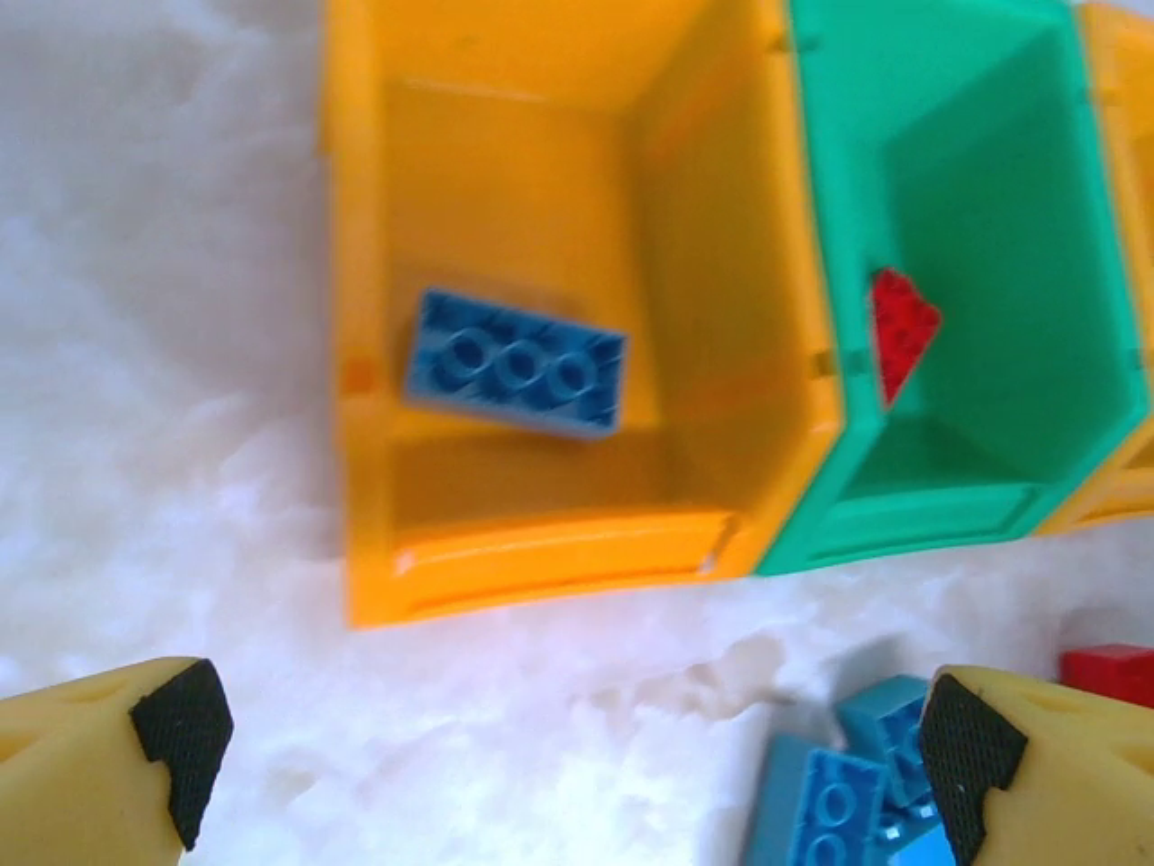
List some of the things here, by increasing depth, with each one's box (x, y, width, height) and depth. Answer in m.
1. blue toy brick: [406, 289, 221, 149], 0.210 m
2. blue toy brick: [743, 734, 142, 132], 0.227 m
3. blue toy brick: [837, 675, 93, 131], 0.241 m
4. orange plastic bin: [323, 0, 519, 626], 0.255 m
5. red toy brick: [871, 269, 70, 139], 0.265 m
6. green plastic bin: [759, 0, 388, 574], 0.279 m
7. red toy brick: [1060, 644, 94, 65], 0.283 m

